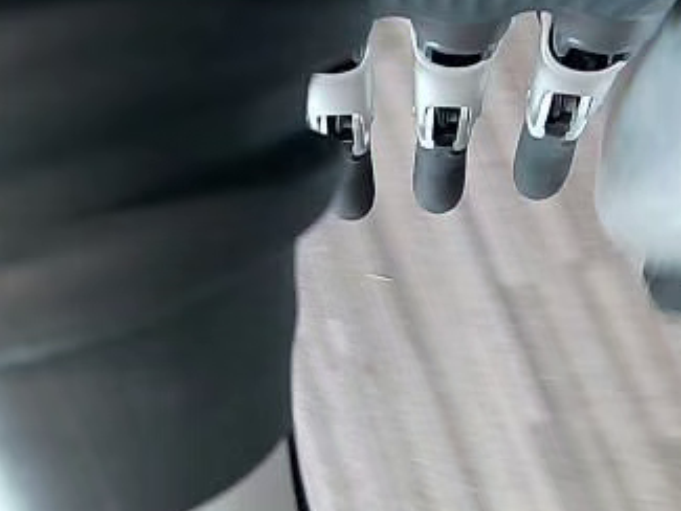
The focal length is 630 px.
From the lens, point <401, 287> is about 73 centimeters away.
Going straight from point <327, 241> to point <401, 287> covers 12 centimeters.
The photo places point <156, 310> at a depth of 5 centimeters.
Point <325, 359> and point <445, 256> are 21 centimeters apart.
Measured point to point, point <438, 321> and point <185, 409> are 65 centimeters apart.
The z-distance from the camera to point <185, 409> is 6 centimeters.
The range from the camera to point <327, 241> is 80 centimeters.
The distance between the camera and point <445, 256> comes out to 69 centimeters.
